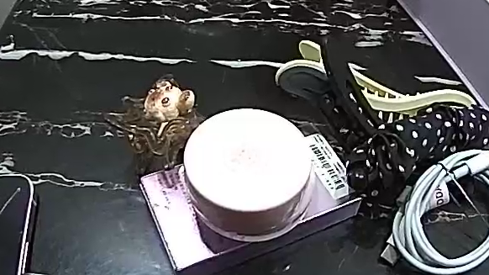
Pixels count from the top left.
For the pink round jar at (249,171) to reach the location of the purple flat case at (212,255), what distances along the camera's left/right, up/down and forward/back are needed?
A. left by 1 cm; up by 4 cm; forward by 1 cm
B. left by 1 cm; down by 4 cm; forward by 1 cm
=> B
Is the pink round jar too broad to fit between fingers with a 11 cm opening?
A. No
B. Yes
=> A
